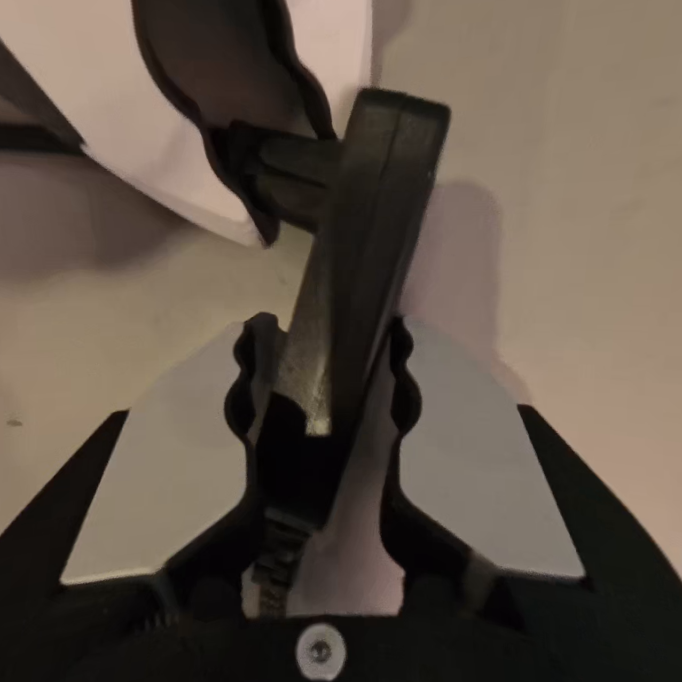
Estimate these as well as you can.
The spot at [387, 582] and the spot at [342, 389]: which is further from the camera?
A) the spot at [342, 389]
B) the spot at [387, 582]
B) the spot at [387, 582]
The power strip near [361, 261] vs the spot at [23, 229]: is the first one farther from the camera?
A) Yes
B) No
B) No
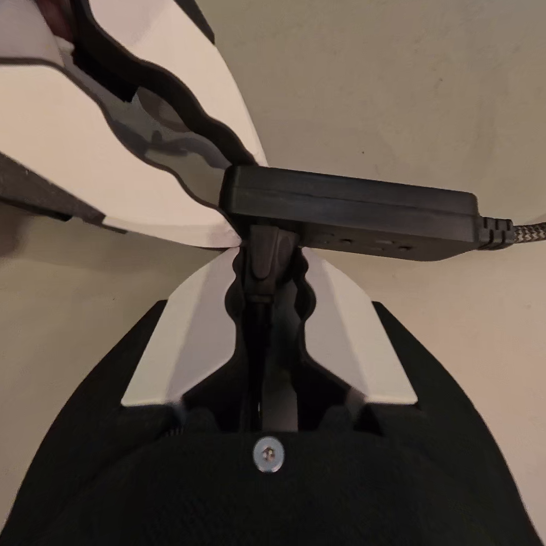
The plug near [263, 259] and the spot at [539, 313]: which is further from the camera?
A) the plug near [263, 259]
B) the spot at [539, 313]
B) the spot at [539, 313]
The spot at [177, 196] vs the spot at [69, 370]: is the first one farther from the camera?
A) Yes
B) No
B) No
